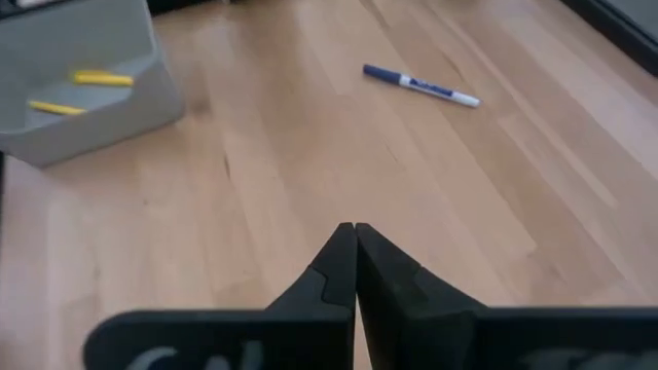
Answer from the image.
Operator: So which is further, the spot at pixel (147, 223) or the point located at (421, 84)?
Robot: the point located at (421, 84)
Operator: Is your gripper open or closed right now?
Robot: Closed
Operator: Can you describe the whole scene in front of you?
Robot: I'm looking down at a light wooden tabletop with a blue-capped white marker lying on it. To the upper left is a grey bin holding a couple of yellow stick-like objects, and my black gripper is at the bottom of the view.
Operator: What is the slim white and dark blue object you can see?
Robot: It's a marker with a dark blue cap.
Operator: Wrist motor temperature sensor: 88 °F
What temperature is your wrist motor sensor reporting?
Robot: 88 °F
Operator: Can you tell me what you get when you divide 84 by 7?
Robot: 12
